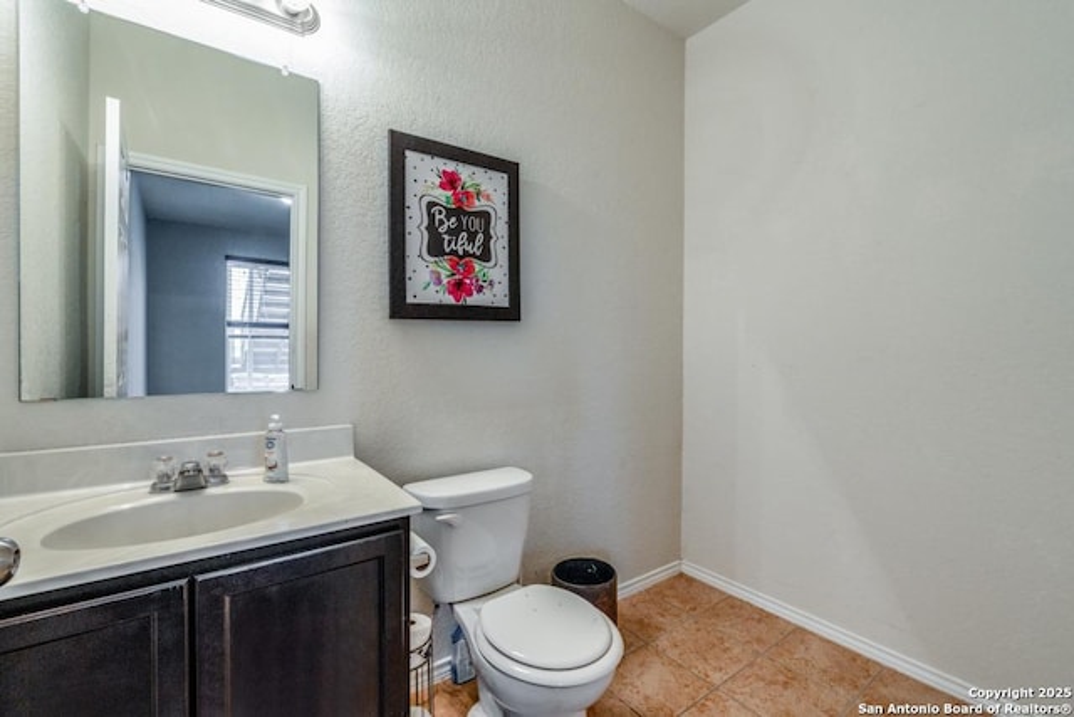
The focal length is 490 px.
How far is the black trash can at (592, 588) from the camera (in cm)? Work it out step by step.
Edges: (551, 570), (618, 613)
Physical size ≈ 32.2 cm
Size in pixels = √((618 - 551)² + (613 - 570)²) = 80 px
Depth = focal length × physical size / size in pixels = 490 × 32.2 / 80 = 197.2 cm
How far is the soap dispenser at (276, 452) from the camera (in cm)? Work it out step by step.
Edges: (274, 413), (277, 483)
Physical size ≈ 18.5 cm
Size in pixels = √((277 - 274)² + (483 - 413)²) = 70 px
Depth = focal length × physical size / size in pixels = 490 × 18.5 / 70 = 129.5 cm
